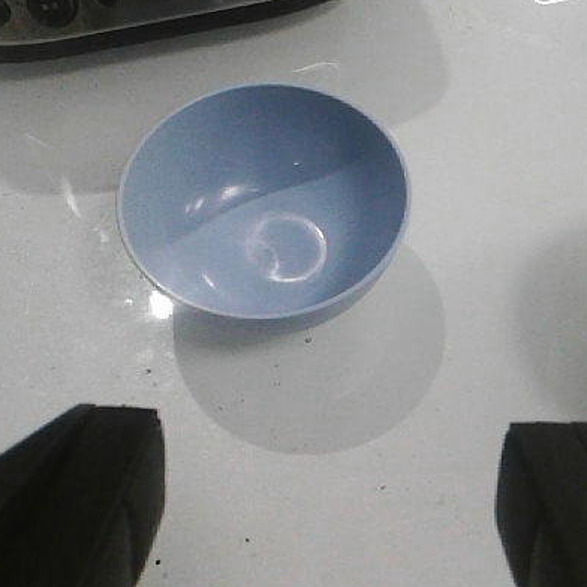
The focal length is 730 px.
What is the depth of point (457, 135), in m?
0.429
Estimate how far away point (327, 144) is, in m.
0.384
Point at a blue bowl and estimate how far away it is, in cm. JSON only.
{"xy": [262, 198], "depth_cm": 39.5}
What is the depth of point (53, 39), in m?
0.426
